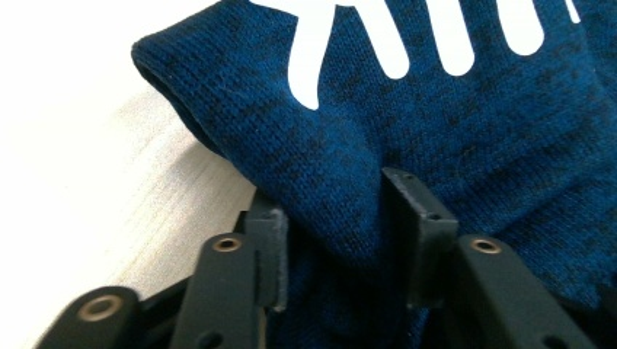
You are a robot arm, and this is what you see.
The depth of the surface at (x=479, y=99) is 11.9 centimetres.
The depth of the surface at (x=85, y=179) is 10.1 centimetres.
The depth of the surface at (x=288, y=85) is 8.9 centimetres.
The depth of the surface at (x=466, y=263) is 6.3 centimetres.
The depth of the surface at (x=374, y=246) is 8.4 centimetres.
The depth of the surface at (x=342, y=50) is 10.2 centimetres.
